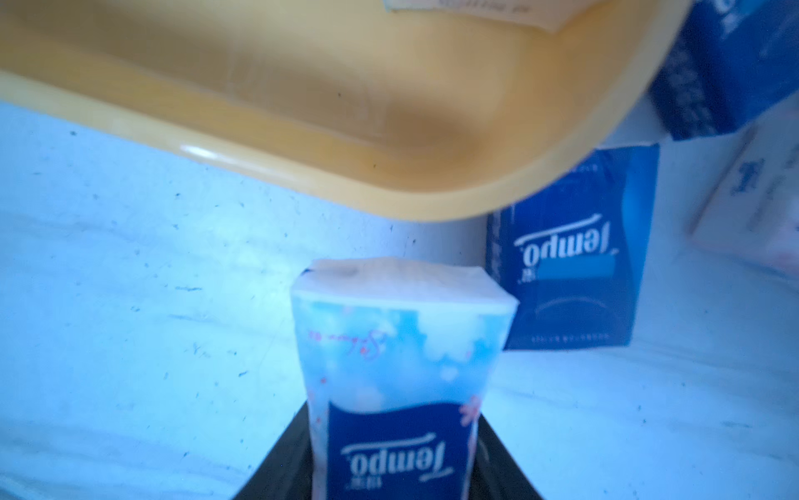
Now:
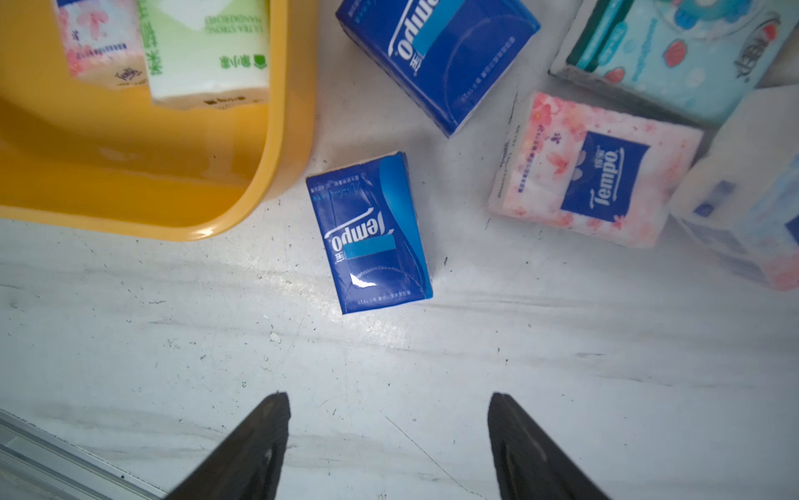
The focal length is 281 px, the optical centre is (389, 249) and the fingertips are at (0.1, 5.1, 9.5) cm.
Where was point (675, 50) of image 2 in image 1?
out of view
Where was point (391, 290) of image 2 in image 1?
[583, 330]
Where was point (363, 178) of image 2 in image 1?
[603, 171]
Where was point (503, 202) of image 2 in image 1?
[768, 239]
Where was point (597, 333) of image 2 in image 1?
[752, 401]
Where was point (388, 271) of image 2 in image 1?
[590, 304]
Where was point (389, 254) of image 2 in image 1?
[600, 282]
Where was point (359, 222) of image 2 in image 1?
[575, 231]
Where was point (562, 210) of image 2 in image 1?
out of view
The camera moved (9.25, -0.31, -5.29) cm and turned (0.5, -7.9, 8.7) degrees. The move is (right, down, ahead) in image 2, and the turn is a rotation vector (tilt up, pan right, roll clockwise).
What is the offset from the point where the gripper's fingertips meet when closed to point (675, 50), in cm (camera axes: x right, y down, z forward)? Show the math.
In image 1: out of view, so can't triangulate
Depth: about 11.3 cm
Right of the camera: about 11.6 cm
Down from the camera: about -7.5 cm
From the fingertips = (right, down, depth) - fingertips = (11.6, -7.5, 11.3) - (0.1, 5.1, 9.5) = (11.5, -12.6, 1.8) cm
Would the fingertips close on that exact spot? no
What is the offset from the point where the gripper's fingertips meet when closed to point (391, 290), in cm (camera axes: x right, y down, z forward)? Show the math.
In image 1: (583, 330)
Lens distortion: small
Without the rotation = (583, 330) rotated by (-0.5, 7.9, -8.7) degrees = (659, 305)
Parallax in x = 659 - 391 = 268 px
Pixels from centre = 659 - 389 = 270 px
Depth = (focal length * move right - pixels from centre * move ahead) / parallax = (281 * 9.25 - 270 * (-5.29)) / 268 = (2599.25 - (-1428.3)) / 268 = 4027.55 / 268 = 15.0 cm
Right of the camera: about 0.1 cm
Down from the camera: about 2.0 cm
From the fingertips = (right, down, depth) - fingertips = (0.1, 2.0, 15.0) - (0.1, 5.1, 9.5) = (0.0, -3.1, 5.5) cm
Would the fingertips close on that exact spot? no
